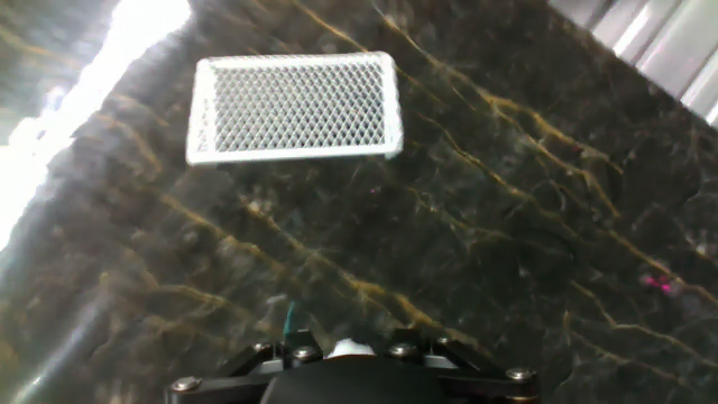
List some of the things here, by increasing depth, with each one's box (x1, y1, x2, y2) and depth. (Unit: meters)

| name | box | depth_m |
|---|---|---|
| white wire mesh basket | [186, 53, 403, 165] | 0.320 |
| white ribbed metal panel | [549, 0, 718, 127] | 0.342 |

